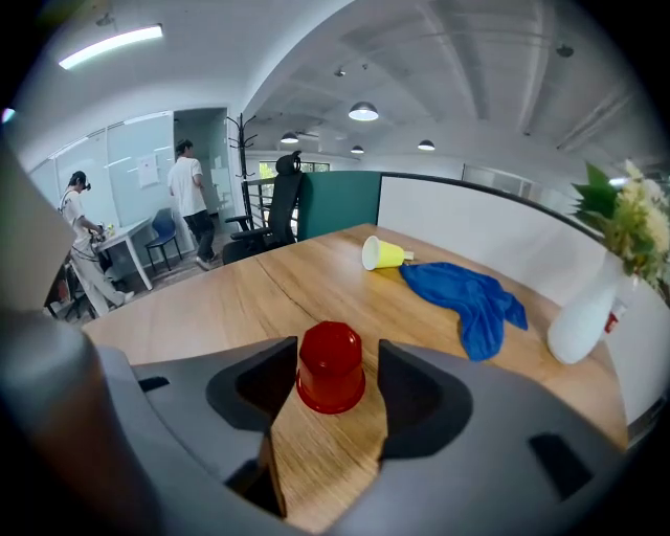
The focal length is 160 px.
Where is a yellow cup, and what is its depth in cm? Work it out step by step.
Location: (386, 254)
Endpoints: (383, 241), (383, 268)
Apparent size = 268 - 241 = 27 px
True size ≈ 5.6 cm
Depth = focal length × true size / apparent size = 160 × 5.6 / 27 = 33.2 cm
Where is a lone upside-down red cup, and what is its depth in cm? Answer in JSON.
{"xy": [332, 357], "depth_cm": 10.0}
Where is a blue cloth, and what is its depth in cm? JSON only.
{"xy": [468, 298], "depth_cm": 23.5}
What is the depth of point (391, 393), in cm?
7.4
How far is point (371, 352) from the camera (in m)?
0.180
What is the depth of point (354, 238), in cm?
50.8
